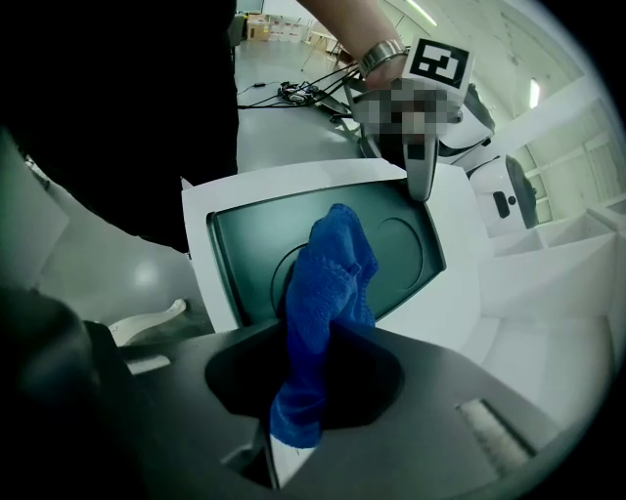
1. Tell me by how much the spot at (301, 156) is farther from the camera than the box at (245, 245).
100.6 cm
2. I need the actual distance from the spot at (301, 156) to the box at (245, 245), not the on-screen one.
123.8 cm
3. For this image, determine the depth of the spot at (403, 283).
14.1 cm
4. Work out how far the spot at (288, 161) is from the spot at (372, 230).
115.6 cm
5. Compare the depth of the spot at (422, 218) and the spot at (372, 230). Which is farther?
the spot at (422, 218)
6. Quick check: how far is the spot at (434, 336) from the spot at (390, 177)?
34.7 cm
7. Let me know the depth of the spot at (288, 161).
107.5 cm
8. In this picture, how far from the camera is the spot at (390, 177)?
26.3 cm
